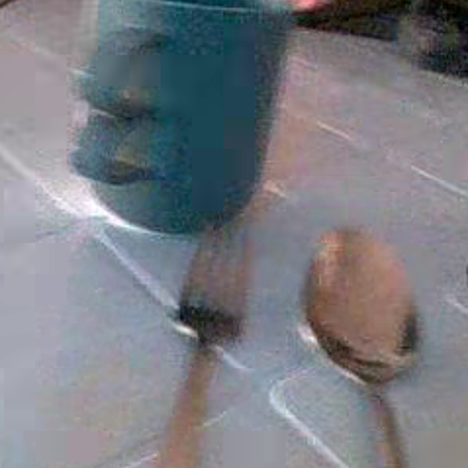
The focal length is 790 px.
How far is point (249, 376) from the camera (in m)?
0.213
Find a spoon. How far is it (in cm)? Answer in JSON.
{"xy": [359, 298], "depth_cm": 23.8}
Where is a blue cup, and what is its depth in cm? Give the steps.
Location: (185, 65)
Edge pixels: (82, 85), (270, 122)
Size in pixels = √((270 - 82)² + (122 - 85)²) = 192 px
Actual size ≈ 7.1 cm
Distance from the camera = focal length · actual size / size in pixels = 790 · 7.1 / 192 = 29.2 cm
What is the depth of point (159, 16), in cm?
26.3
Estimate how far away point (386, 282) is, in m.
0.241
